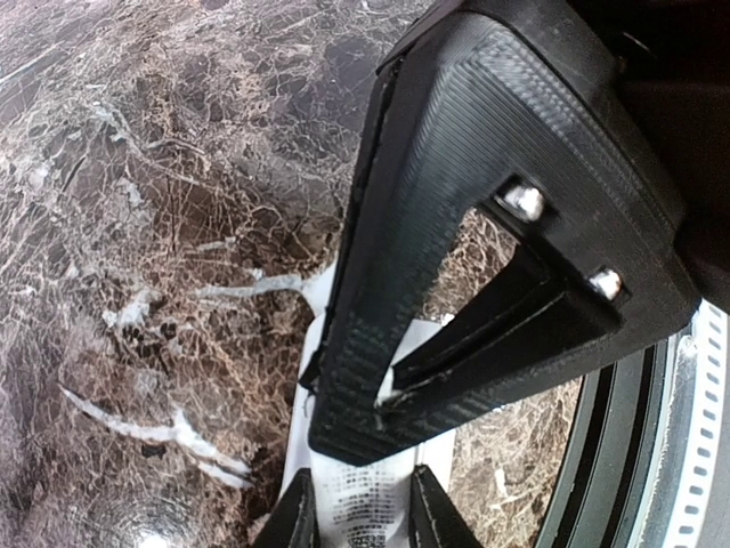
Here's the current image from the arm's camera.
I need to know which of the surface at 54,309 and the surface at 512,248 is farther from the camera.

That would be the surface at 512,248.

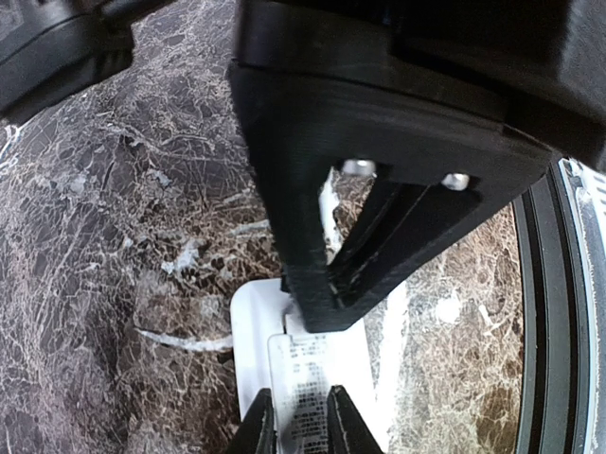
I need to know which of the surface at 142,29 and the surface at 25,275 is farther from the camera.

That would be the surface at 142,29.

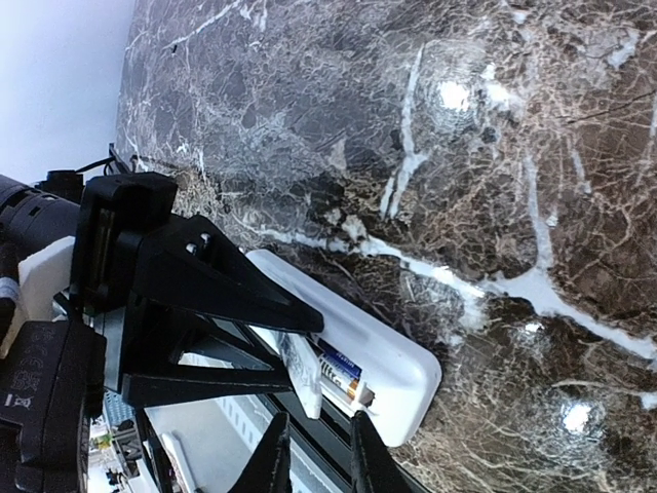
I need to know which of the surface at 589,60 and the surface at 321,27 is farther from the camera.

That would be the surface at 321,27.

